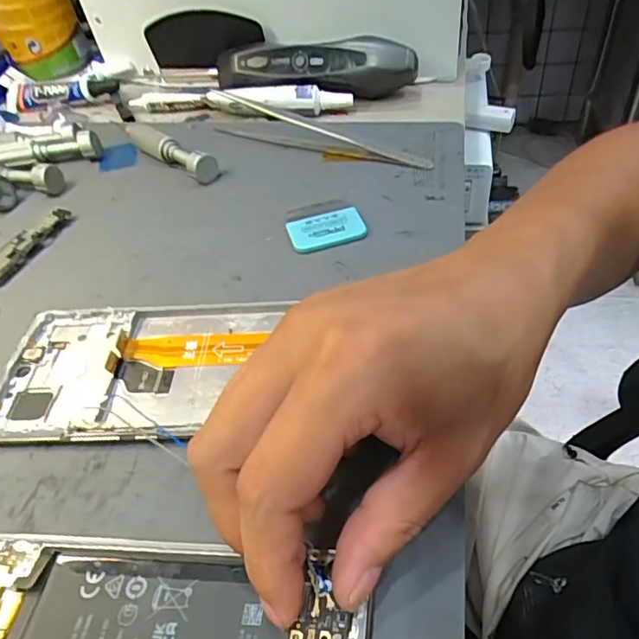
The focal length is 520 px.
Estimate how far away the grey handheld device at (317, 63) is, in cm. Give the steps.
Endpoints: (216, 67), (418, 67)
True span ≈ 14.4 cm
Span in the image = 418 - 216 = 202 px
Depth = focal length × true span / span in the image = 520 × 14.4 / 202 = 37.1 cm
